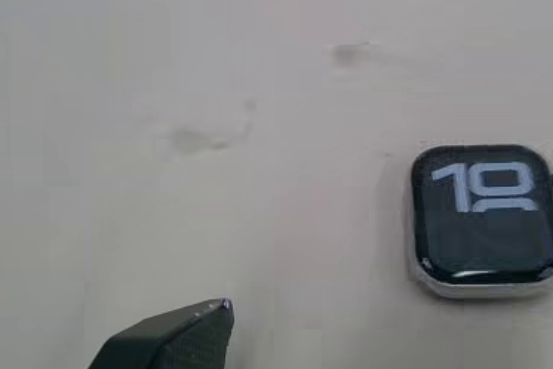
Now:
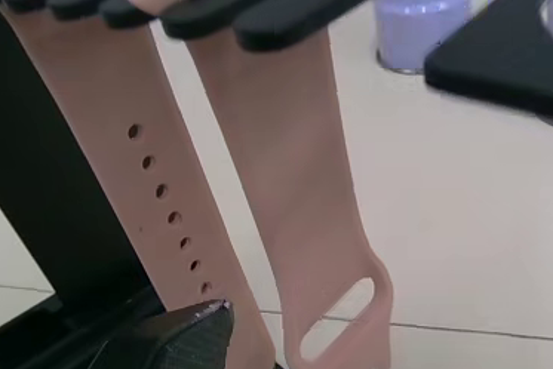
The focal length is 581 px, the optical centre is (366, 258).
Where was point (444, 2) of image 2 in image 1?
out of view
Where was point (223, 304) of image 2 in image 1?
on the gripper
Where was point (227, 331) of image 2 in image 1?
on the gripper
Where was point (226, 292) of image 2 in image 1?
out of view
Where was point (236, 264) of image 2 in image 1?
out of view
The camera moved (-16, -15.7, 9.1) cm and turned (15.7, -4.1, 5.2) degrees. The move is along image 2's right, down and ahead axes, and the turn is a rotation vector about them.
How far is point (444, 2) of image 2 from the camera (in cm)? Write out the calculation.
In image 1: out of view, so can't triangulate
Depth by eye ≈ 40.2 cm
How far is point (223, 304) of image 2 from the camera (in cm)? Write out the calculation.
In image 1: it moves with the camera, so can't triangulate
Depth by eye ≈ 9.8 cm
